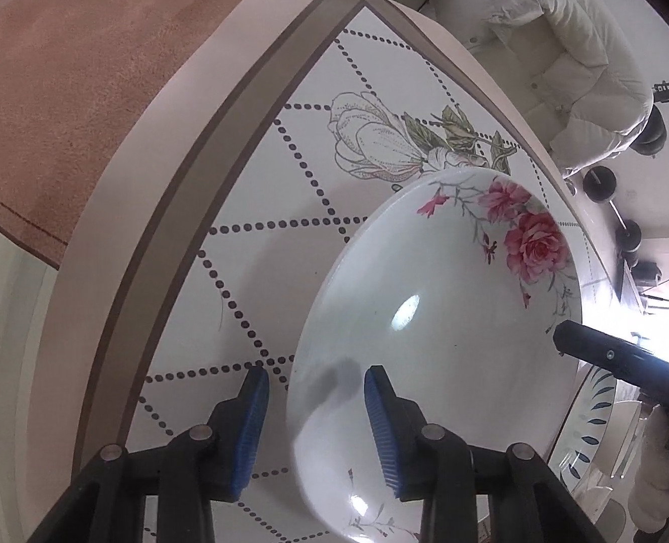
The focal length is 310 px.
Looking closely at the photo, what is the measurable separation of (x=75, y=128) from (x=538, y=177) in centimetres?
24.1

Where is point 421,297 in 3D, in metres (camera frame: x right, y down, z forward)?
(0.036, 0.010, 0.123)

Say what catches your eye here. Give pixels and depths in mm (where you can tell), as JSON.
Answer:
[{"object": "blue plate", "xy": [591, 414]}, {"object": "rose plate", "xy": [440, 344], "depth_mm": 130}, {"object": "tablecloth", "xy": [264, 203], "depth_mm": 101}]

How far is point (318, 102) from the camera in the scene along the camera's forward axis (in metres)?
0.107

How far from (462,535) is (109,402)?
0.365 feet

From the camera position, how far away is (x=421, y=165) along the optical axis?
124 mm

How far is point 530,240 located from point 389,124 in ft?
0.285

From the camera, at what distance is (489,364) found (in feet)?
0.465

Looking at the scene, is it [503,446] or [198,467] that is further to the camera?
[503,446]

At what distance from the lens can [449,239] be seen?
12.0 centimetres

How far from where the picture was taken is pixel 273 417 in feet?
0.341

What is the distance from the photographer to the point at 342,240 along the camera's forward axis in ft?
0.367

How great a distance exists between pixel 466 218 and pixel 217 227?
95 mm

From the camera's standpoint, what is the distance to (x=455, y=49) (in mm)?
135

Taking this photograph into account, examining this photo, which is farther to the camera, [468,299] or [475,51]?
[475,51]

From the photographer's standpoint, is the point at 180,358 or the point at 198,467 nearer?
the point at 198,467

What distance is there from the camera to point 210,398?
9.5 cm

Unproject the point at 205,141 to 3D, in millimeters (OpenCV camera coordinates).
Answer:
(-43, -45, 92)
